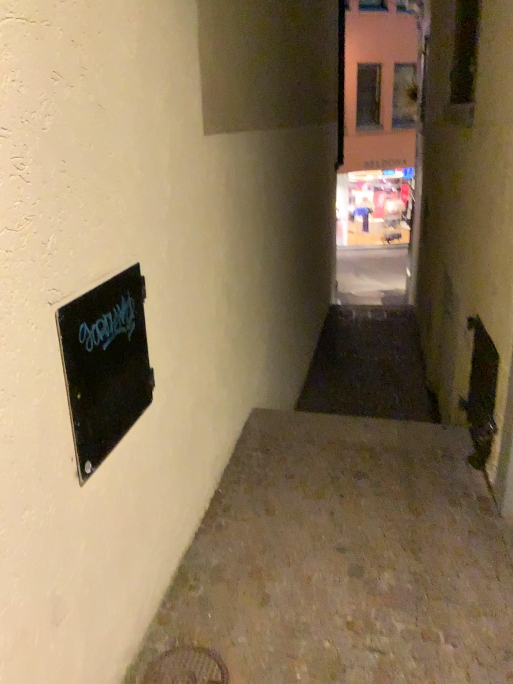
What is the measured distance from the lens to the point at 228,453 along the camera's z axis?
3227mm

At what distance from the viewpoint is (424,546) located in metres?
2.50

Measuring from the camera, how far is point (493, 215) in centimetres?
291

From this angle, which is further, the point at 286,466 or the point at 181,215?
the point at 286,466

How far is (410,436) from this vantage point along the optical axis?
3.38 metres

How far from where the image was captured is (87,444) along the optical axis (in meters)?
1.68

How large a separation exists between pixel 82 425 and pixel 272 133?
328 cm

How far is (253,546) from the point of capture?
255 centimetres

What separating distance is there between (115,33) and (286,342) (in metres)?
3.39

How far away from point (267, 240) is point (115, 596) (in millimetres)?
2870

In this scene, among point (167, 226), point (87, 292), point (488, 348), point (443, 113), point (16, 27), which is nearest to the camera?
point (16, 27)

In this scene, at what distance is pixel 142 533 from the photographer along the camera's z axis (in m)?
2.14

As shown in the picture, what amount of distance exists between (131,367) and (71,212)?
61cm

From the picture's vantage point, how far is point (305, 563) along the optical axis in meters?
2.44

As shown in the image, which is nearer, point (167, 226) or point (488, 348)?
point (167, 226)

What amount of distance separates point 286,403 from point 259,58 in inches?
102

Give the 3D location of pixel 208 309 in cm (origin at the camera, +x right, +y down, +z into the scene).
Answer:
(-23, -16, 281)

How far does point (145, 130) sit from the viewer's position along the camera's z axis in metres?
1.94

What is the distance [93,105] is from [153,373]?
94 cm

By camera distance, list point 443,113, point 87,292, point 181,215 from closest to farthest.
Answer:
point 87,292 → point 181,215 → point 443,113

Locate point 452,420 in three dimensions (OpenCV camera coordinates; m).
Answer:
(1.21, 0.48, 3.64)

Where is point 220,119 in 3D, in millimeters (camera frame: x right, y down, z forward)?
(-181, -1110, 2913)

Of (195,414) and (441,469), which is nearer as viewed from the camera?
(195,414)
